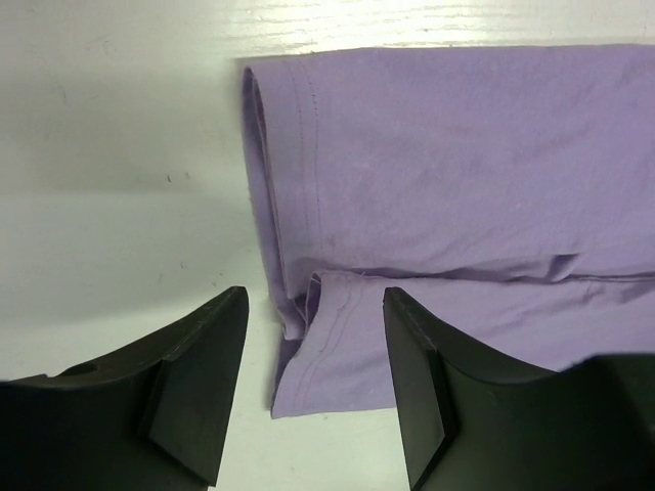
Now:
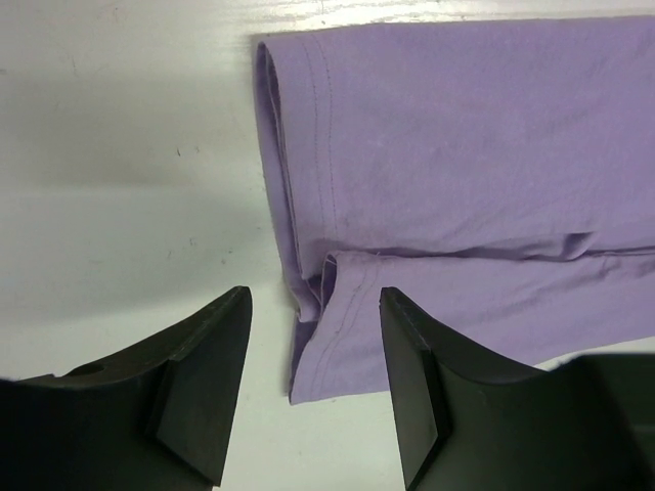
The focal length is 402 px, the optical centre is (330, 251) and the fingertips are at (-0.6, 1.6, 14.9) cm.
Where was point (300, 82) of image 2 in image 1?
[286, 106]
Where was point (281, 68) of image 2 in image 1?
[267, 92]
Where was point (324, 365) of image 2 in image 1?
[307, 382]
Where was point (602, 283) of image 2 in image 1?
[586, 308]
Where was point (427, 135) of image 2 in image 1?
[414, 158]
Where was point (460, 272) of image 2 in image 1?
[446, 293]
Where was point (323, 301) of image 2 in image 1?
[308, 319]
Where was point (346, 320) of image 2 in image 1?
[330, 339]
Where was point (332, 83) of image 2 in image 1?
[318, 108]
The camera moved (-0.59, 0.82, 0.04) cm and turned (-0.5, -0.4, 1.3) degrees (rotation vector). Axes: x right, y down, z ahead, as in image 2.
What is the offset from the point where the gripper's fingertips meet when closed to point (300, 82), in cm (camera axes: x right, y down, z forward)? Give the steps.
In image 1: (286, 106)
Lens distortion: small
With the camera's turn undone = (286, 106) rotated by (0.5, 0.4, -1.3) degrees = (285, 103)
Shift in y = 103 - 82 = 21 px
Pixels from centre = 103 - 251 = -148 px
Depth = (focal length · move down - pixels from centre · move ahead) / shift = (402 · 0.82 - (-148) · 0.04) / 21 = (329.64 - (-5.92)) / 21 = 335.56 / 21 = 16.0 cm
Right of the camera = (x - centre x) · depth / focal length = (300 - 330) · 16.0 / 402 = -1.2 cm
Down from the camera = (y - centre y) · depth / focal length = (82 - 251) · 16.0 / 402 = -6.7 cm
Offset = (right, down, depth) - fingertips = (-1.2, -6.7, 16.0) - (-0.6, 1.6, 14.9) = (-0.6, -8.3, 1.1) cm
Between the fingers? no
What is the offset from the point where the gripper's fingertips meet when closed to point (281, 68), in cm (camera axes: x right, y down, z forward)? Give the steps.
In image 1: (267, 92)
Lens distortion: small
With the camera's turn undone = (267, 92) rotated by (0.5, 0.4, -1.3) degrees = (266, 90)
Shift in y = 90 - 68 = 22 px
Pixels from centre = 90 - 251 = -161 px
Depth = (focal length · move down - pixels from centre · move ahead) / shift = (402 · 0.82 - (-161) · 0.04) / 22 = (329.64 - (-6.44)) / 22 = 336.08 / 22 = 15.3 cm
Right of the camera = (x - centre x) · depth / focal length = (281 - 330) · 15.3 / 402 = -1.9 cm
Down from the camera = (y - centre y) · depth / focal length = (68 - 251) · 15.3 / 402 = -7.0 cm
Offset = (right, down, depth) - fingertips = (-1.9, -7.0, 15.3) - (-0.6, 1.6, 14.9) = (-1.3, -8.6, 0.4) cm
Between the fingers? no
